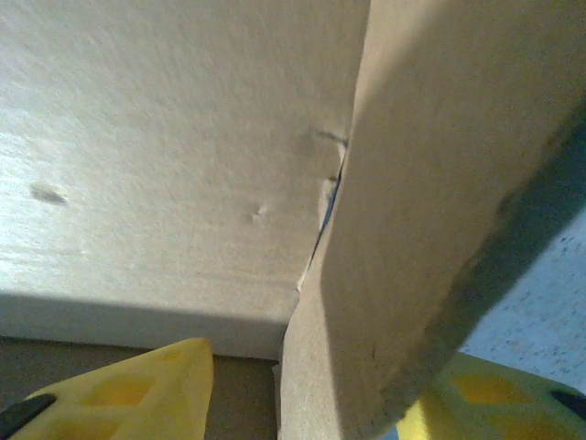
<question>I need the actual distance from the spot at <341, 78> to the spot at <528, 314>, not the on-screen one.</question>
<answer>I'd say 13.3 cm.</answer>
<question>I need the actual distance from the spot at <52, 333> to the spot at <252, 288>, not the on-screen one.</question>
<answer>I'd say 8.4 cm.</answer>
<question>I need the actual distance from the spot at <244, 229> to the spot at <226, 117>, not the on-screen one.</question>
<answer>I'd say 4.1 cm.</answer>
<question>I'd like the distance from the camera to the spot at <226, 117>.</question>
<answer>It's about 12.3 cm away.</answer>
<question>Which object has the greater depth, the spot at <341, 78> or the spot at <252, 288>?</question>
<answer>The spot at <252, 288>, it's more distant.</answer>
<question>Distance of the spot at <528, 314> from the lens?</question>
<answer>Somewhere near 16.0 cm.</answer>
